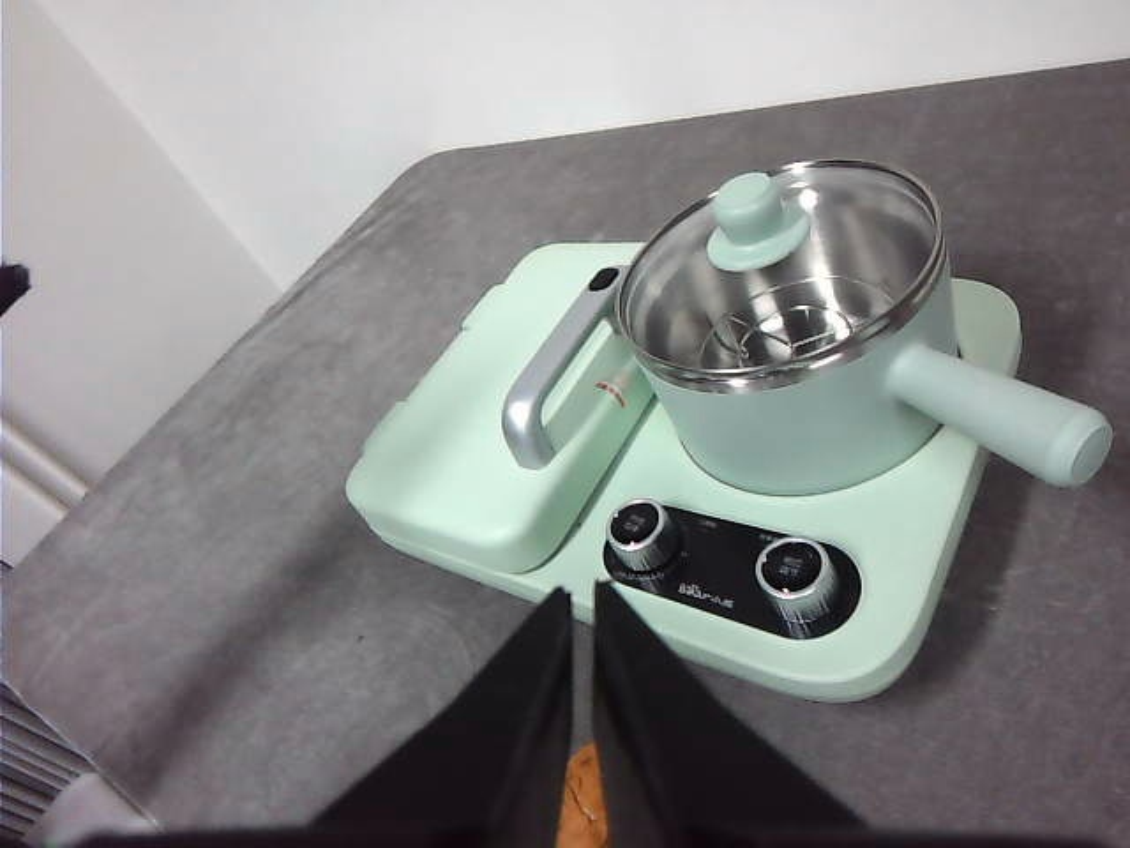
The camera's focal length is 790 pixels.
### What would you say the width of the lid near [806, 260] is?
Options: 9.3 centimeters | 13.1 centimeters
9.3 centimeters

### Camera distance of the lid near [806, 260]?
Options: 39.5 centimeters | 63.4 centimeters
39.5 centimeters

